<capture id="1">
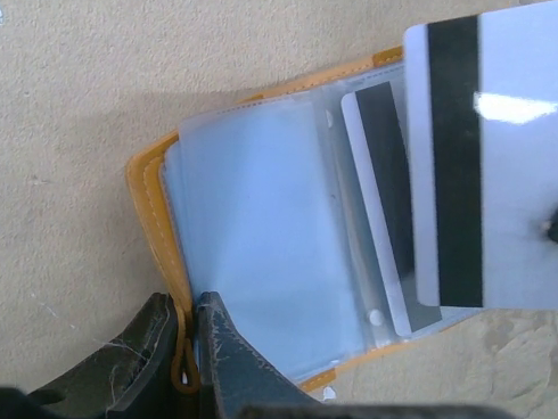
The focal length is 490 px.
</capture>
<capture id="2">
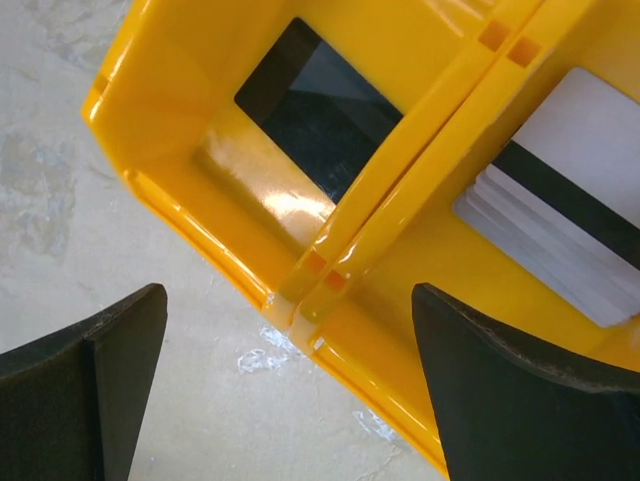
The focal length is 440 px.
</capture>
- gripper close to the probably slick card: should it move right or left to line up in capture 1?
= right
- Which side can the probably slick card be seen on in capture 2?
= right
